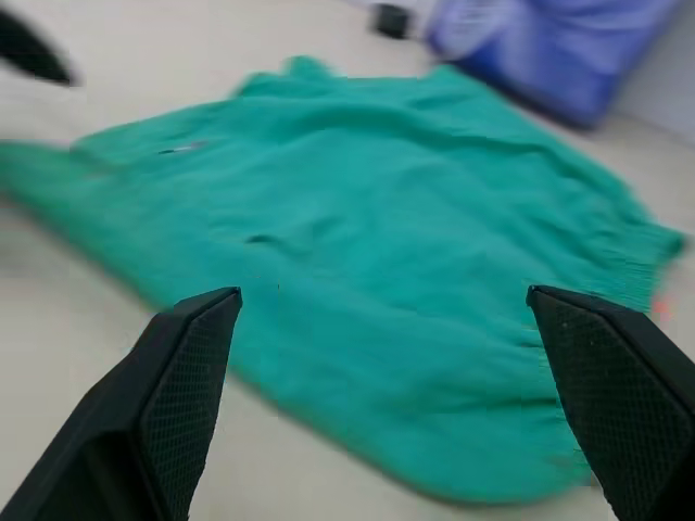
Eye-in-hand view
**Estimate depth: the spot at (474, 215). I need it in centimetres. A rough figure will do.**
29 centimetres

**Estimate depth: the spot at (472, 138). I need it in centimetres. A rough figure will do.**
38 centimetres

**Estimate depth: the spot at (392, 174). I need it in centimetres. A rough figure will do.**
30 centimetres

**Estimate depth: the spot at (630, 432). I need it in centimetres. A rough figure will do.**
7 centimetres

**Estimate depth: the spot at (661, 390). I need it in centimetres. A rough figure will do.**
6 centimetres

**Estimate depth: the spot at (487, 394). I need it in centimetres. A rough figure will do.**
18 centimetres

